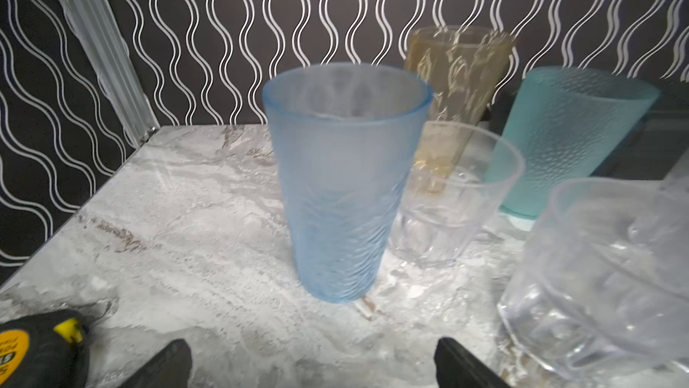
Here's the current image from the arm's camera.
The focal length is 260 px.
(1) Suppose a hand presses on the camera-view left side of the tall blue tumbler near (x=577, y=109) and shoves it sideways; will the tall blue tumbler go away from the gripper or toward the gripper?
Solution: away from the gripper
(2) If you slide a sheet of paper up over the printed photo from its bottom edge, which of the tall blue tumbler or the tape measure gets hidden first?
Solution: the tape measure
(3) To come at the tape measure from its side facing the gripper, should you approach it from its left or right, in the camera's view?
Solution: right
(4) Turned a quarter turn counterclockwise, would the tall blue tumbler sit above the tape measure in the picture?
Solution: yes
